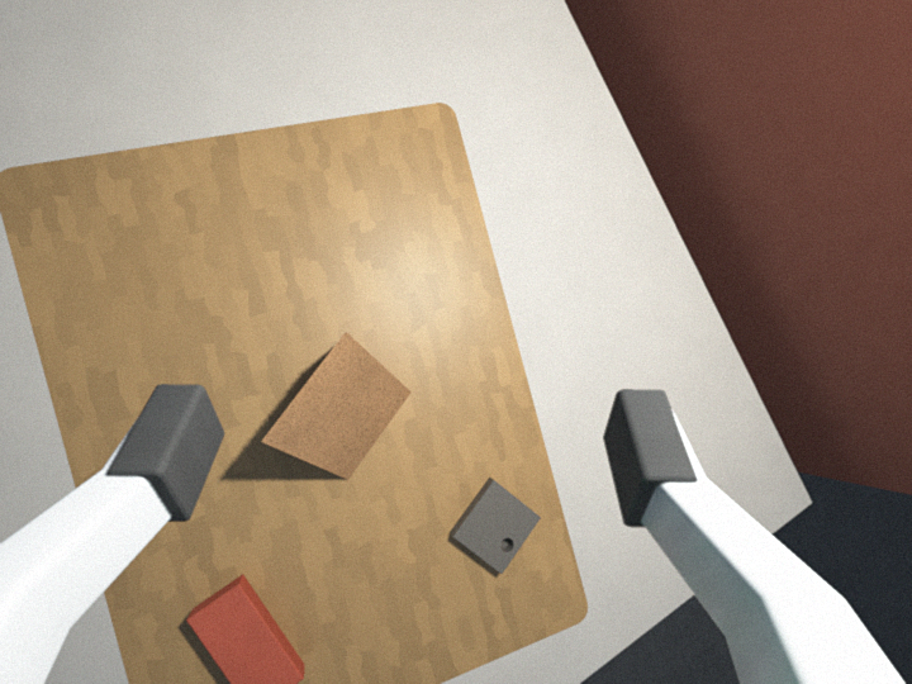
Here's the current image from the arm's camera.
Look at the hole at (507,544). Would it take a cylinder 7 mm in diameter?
yep

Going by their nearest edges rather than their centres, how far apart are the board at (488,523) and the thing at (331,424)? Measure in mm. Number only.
118

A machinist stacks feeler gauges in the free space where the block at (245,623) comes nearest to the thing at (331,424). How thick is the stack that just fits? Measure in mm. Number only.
124

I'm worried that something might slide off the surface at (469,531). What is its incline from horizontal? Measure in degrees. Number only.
0

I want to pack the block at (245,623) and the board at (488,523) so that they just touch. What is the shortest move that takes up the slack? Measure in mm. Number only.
182

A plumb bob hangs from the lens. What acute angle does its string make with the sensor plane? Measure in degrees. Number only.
76

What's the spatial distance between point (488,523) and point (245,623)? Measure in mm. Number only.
243

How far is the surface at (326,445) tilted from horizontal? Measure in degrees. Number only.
51

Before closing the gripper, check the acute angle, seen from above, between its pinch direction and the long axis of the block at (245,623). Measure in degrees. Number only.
57

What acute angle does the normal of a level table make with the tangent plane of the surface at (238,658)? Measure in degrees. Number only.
90

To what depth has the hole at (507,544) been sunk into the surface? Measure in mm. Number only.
14

